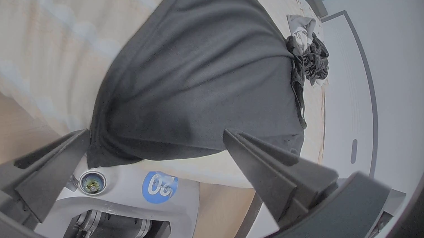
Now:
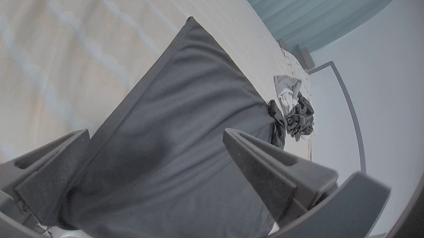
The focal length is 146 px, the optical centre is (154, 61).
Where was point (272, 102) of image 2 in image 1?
[290, 37]
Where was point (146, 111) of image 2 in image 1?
[154, 15]
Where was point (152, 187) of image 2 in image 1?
[170, 100]
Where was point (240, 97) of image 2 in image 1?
[258, 23]
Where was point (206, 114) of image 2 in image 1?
[221, 28]
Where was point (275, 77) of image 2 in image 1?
[288, 16]
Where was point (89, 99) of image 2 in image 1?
[89, 4]
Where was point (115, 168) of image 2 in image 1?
[123, 75]
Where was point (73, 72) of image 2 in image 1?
out of view
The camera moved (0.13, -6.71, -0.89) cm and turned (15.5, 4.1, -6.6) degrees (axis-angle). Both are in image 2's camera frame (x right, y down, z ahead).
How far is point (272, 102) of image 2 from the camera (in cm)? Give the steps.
Same point in image 1: (290, 37)
Lens distortion: too large to triangulate
Depth ~ 40.0 cm
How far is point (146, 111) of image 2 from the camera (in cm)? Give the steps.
Same point in image 1: (154, 15)
Lens distortion: small
With the camera's turn undone = (154, 15) rotated by (-15.5, -4.1, 6.6) degrees = (147, 56)
Parallax in y = 56 - 111 = -55 px
Pixels from centre = 56 - 61 = -5 px
Depth = (focal length * move down - pixels from centre * move ahead) / parallax = (146 * (-6.71) - (-5) * (-0.89)) / (-55) = (-979.66 - 4.45) / (-55) = -984.11 / (-55) = 17.9 cm
